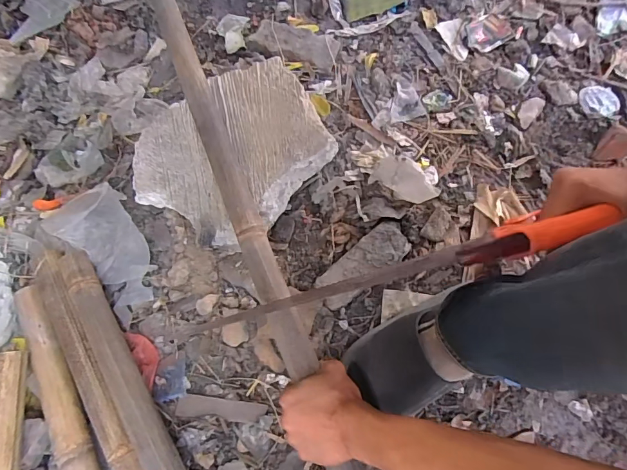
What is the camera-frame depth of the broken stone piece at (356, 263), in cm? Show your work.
Edges: (324, 302), (406, 237)
Physical size parallel to the image plane: about 15.8 cm
Size in pixels = sqrt((406 - 324)^2 + (302 - 237)^2) = 105 px
Focal length: about 410 px
Depth = focal length * physical size / size in pixels = 410 * 15.8 / 105 = 61.7 cm
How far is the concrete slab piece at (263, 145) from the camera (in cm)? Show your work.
Edges: (136, 203), (303, 85)
Physical size parallel to the image plane: about 32.2 cm
Size in pixels = sqrt((303 - 136)^2 + (203 - 85)^2) = 204 px
Depth = focal length * physical size / size in pixels = 410 * 32.2 / 204 = 64.7 cm
